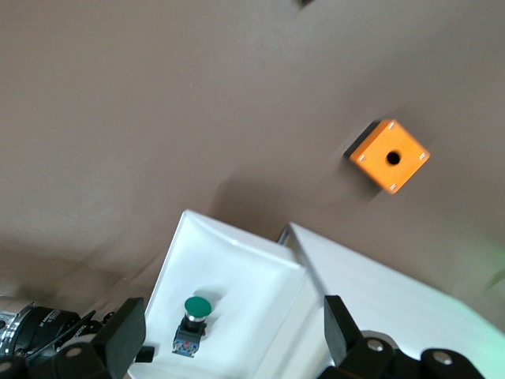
### Hey, the gripper's getting a bit close to the orange box seen at [384, 151] — which way should it scoot sideways to line up?
Right

### Out of reach or not: with a 70 cm straight-line reach from the fingertips, is the green button out of reach? Answer yes or no.
No

### If the camera-carrying gripper advances 10 cm, do the fingertips stop short of the point even with the orange box seen at [384, 151]? Answer yes or no.
Yes

### Should the green button go down or up in the frame in order to reach the orange box seen at [384, 151]?
Up

